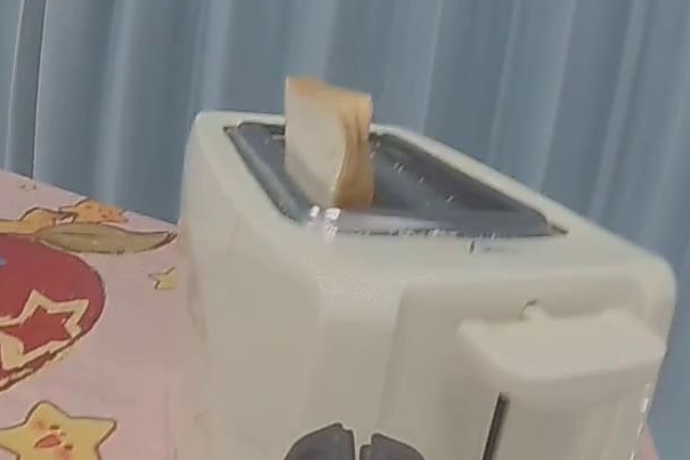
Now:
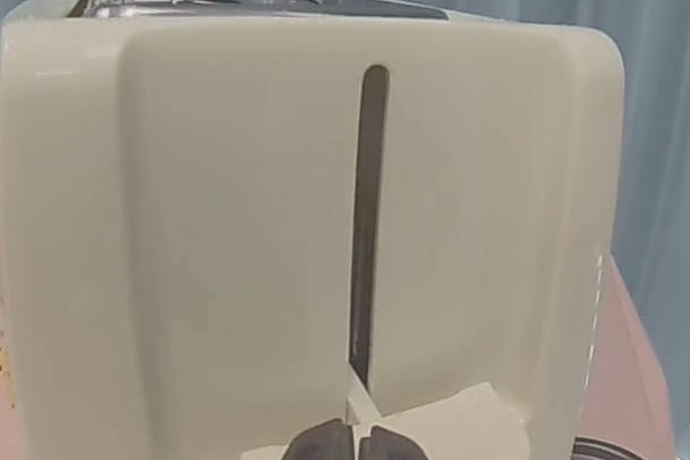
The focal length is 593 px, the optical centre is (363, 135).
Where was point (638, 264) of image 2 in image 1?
hidden
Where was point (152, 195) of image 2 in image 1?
[399, 387]
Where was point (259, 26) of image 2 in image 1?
[472, 286]
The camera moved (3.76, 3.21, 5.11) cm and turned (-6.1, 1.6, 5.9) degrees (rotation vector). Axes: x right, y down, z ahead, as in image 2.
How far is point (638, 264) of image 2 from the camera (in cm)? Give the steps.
In image 1: hidden, so can't triangulate
Estimated depth ≈ 93.0 cm
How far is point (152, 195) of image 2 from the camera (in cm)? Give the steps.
In image 1: (399, 387)
Lens distortion: too large to triangulate
Estimated depth ≈ 7.7 cm
